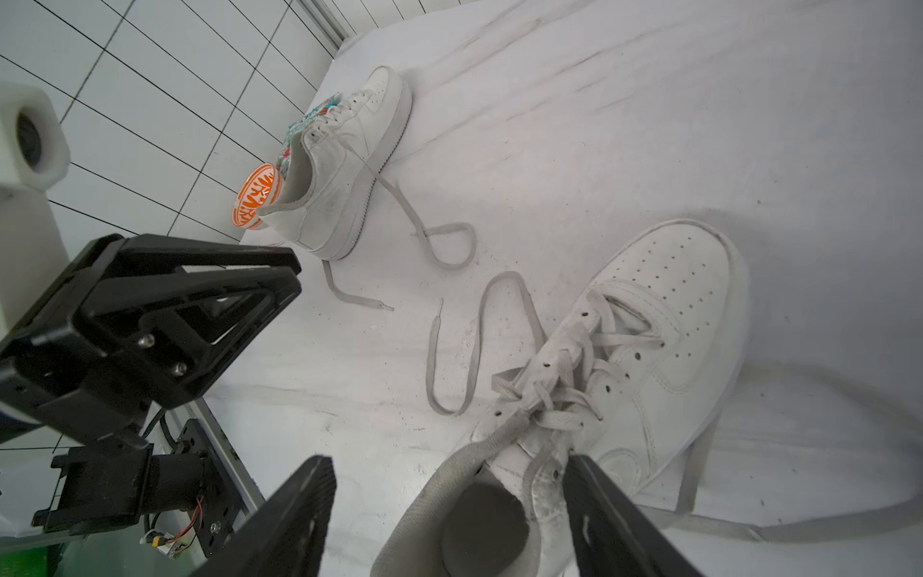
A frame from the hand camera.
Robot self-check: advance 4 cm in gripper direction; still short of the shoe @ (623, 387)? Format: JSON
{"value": true}

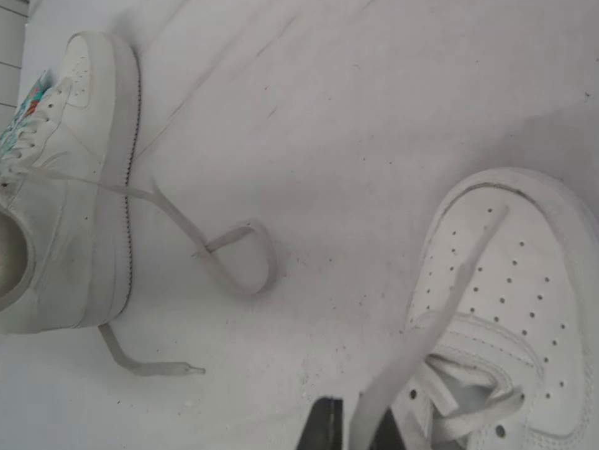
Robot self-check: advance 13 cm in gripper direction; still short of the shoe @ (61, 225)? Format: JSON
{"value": true}

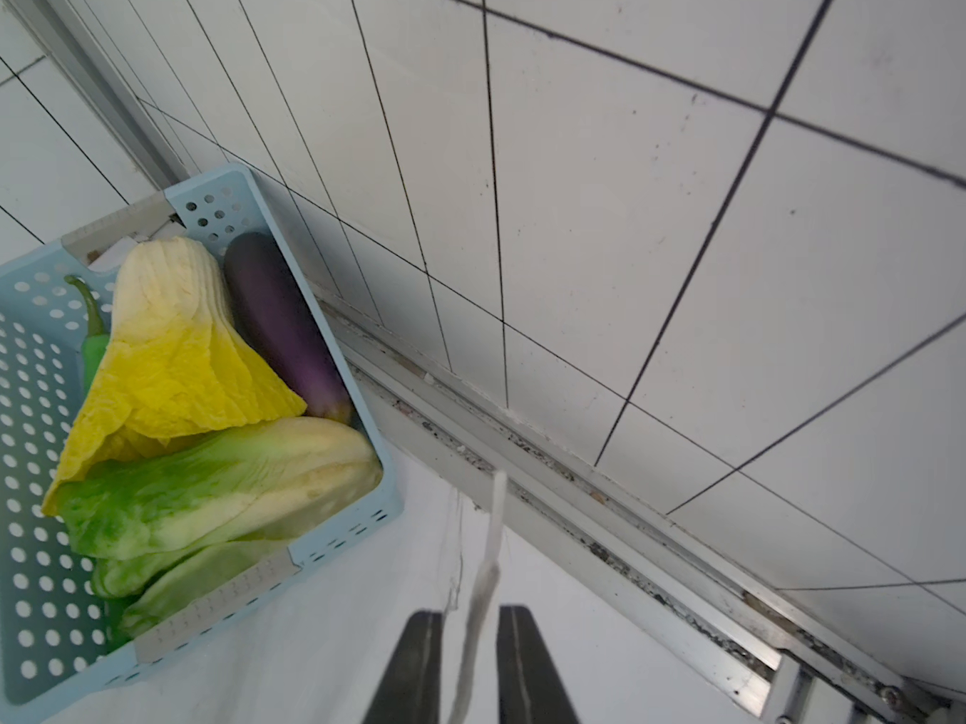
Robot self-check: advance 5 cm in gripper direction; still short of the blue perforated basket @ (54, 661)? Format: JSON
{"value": true}

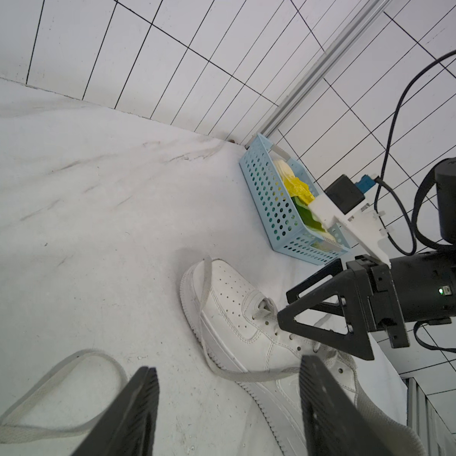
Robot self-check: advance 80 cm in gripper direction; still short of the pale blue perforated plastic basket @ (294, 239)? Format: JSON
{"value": false}

